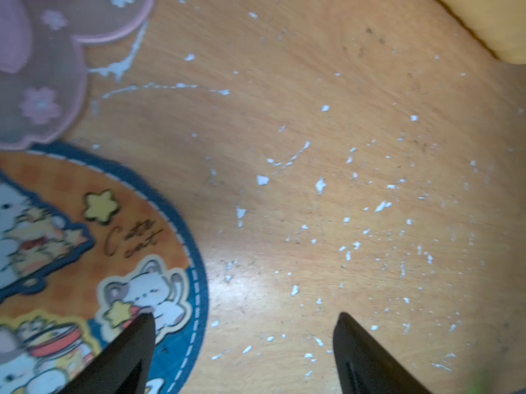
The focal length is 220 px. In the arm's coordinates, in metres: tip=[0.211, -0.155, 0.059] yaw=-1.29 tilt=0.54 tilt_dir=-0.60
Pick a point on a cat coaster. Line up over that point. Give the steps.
Cat coaster: pixel (18, 239)
Spot straight below the gripper: (201, 271)
Offset right in the image ≈ -0.088 m
Offset up in the image ≈ 0.031 m
Image right, in the arm's axes = (cos(yaw), sin(yaw)) = (cos(-1.29), sin(-1.29)) = (0.277, -0.961)
Image up, in the arm's axes = (-sin(yaw), cos(yaw)) = (0.961, 0.277)
Move = offset right * image right + offset up * image up = -0.088 * (0.277, -0.961) + 0.031 * (0.961, 0.277) = (0.005, 0.093) m
Target = tip + move = (0.211, -0.155) + (0.005, 0.093) = (0.216, -0.062) m
Distance to move = sqrt(0.005^2 + 0.093^2) = 0.093 m
Lined up already (within 0.02 m)? 0.093 >= 0.02, so no
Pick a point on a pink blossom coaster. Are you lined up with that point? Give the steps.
Pink blossom coaster: pixel (1, 68)
Spot straight below the gripper: (201, 271)
Offset right in the image ≈ -0.086 m
Offset up in the image ≈ 0.103 m
Image right, in the arm's axes = (cos(yaw), sin(yaw)) = (cos(-1.29), sin(-1.29)) = (0.277, -0.961)
Image up, in the arm's axes = (-sin(yaw), cos(yaw)) = (0.961, 0.277)
Move = offset right * image right + offset up * image up = -0.086 * (0.277, -0.961) + 0.103 * (0.961, 0.277) = (0.075, 0.111) m
Target = tip + move = (0.211, -0.155) + (0.075, 0.111) = (0.286, -0.044) m
Distance to move = sqrt(0.075^2 + 0.111^2) = 0.134 m
Lined up (within 0.02 m)? 0.134 >= 0.02, so no
